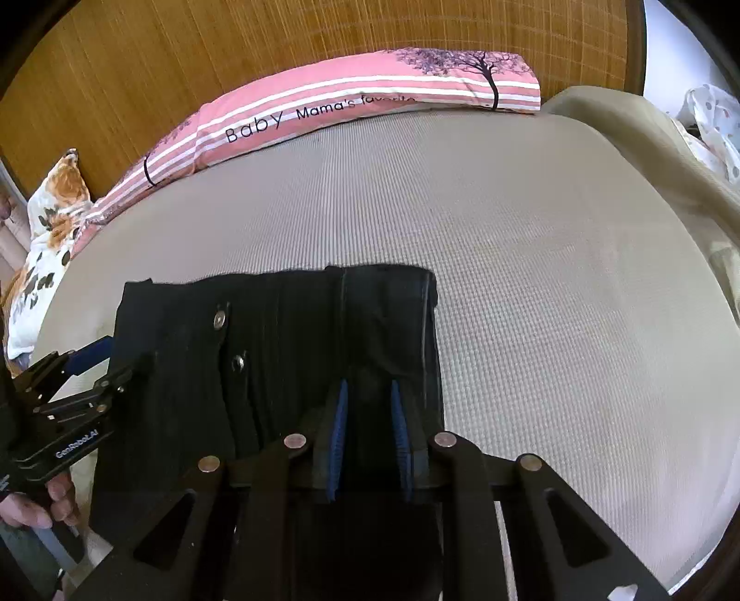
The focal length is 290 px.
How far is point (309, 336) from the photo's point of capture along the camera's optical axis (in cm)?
14.2

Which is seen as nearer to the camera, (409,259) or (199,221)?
(409,259)

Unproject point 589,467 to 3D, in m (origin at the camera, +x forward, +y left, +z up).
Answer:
(0.105, -0.123, -0.085)

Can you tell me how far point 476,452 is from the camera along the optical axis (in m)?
0.072

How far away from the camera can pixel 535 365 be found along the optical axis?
143 millimetres

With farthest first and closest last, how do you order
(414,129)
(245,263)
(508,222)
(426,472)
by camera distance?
(414,129) → (245,263) → (508,222) → (426,472)

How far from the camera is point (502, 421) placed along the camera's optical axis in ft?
0.435

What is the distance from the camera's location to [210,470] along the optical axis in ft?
0.209

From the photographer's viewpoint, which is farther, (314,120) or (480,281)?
(314,120)

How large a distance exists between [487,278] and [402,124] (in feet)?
0.900

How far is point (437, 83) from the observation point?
0.289 m

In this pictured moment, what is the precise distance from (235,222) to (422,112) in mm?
304

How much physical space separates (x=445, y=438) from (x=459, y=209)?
194mm

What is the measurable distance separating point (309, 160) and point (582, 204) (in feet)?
0.998

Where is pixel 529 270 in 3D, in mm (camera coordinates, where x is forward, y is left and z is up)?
(176, -114, 30)

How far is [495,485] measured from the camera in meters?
0.064

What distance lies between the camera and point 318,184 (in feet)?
0.890
